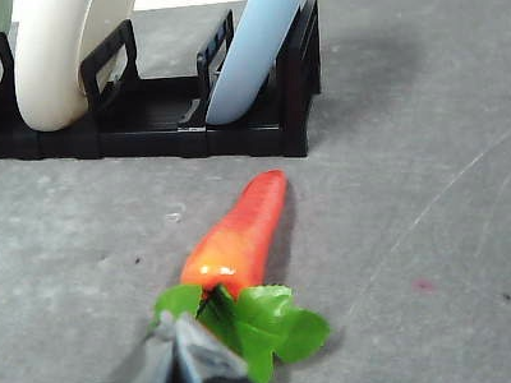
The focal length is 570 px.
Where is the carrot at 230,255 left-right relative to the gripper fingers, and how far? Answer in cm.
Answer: It's 2.7 centimeters to the right.
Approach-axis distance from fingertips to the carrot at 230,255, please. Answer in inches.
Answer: Around 5.6 inches forward.
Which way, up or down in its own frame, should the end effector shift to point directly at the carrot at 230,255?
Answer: Move down.
